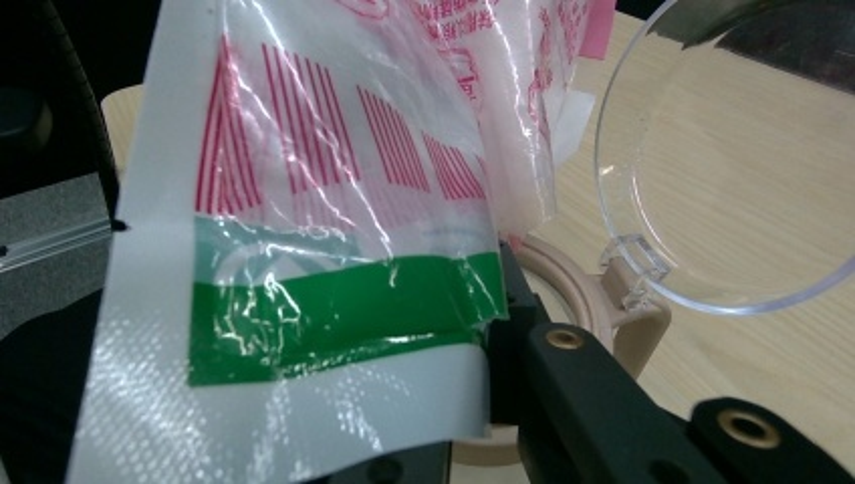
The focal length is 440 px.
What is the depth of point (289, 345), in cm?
6.5
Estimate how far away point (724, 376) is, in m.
0.22
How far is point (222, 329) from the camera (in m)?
0.06
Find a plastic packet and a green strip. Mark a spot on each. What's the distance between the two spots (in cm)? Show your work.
Plastic packet: pixel (303, 279), depth ~ 6.9 cm
Green strip: pixel (293, 327), depth ~ 6.6 cm
Offset in the image plane ~ 0.7 cm
Depth offset = 6.9 - 6.6 = 0.3 cm
Distance = sqrt(offset in the image plane**2 + depth offset**2) = sqrt(0.7**2 + 0.3**2) = 0.8 cm
